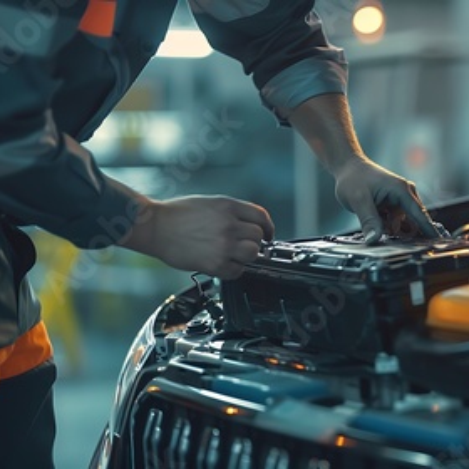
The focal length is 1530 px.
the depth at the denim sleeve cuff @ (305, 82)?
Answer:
1.94 meters.
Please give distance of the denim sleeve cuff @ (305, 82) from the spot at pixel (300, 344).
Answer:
0.40 meters.
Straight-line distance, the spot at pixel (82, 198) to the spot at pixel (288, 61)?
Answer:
0.47 meters.
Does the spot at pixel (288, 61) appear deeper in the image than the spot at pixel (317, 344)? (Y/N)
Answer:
Y.
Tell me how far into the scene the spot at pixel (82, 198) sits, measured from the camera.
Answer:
1.57 meters.
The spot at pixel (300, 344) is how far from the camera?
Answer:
1.69 meters.
